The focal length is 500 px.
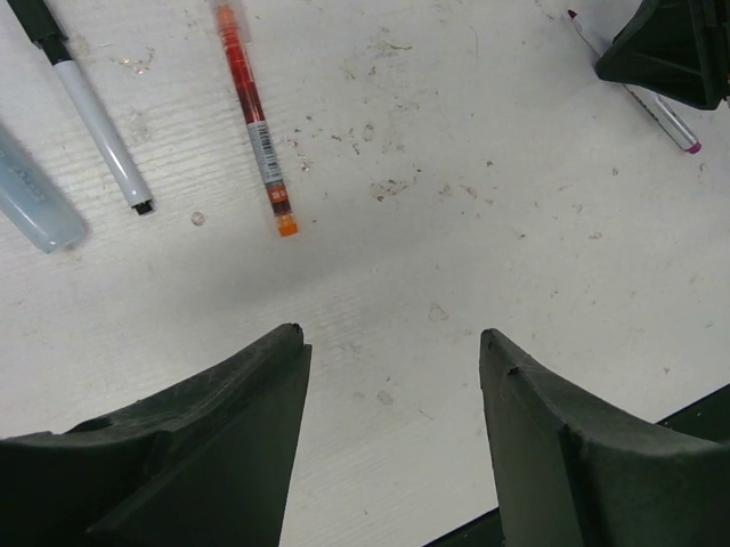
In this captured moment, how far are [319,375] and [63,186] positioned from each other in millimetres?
156

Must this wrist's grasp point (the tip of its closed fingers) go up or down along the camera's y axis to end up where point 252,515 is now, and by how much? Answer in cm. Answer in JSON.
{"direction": "down", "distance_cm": 3.0}

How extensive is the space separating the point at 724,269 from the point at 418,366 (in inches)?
10.03

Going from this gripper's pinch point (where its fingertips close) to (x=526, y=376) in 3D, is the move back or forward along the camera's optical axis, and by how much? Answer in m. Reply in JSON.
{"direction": "back", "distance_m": 0.052}

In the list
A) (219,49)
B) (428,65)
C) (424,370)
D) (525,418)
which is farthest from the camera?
(424,370)

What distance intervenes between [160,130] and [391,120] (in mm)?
118

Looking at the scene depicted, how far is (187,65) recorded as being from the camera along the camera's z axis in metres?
0.246

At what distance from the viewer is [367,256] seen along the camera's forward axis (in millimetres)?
281

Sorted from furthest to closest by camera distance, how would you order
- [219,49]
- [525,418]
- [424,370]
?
1. [424,370]
2. [219,49]
3. [525,418]

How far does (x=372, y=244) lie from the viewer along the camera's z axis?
11.03 inches

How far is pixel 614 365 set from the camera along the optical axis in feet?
1.099

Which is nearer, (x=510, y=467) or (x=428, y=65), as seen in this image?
(x=510, y=467)

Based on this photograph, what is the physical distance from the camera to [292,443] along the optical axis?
13.3cm

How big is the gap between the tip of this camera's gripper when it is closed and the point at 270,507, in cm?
5.8

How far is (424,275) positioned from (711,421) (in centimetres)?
27.7

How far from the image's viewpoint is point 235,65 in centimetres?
24.4

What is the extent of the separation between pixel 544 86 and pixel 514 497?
0.268m

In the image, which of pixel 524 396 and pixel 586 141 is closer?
pixel 524 396

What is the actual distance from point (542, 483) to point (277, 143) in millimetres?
224

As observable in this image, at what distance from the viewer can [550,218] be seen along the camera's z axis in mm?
307

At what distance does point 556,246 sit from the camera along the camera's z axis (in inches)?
12.23

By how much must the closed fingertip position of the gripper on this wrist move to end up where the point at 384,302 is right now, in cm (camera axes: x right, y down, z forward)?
(0.4, -0.2, 13.8)

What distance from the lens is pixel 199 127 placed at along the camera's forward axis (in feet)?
0.823

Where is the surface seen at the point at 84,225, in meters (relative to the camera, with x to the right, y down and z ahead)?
(-0.132, -0.023, 0.244)

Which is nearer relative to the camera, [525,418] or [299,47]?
[525,418]

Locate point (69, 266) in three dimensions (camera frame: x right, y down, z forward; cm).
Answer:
(-14.0, -0.3, 24.5)

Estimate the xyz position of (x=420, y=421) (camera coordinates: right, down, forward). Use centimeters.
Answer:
(3.5, 9.2, 30.3)
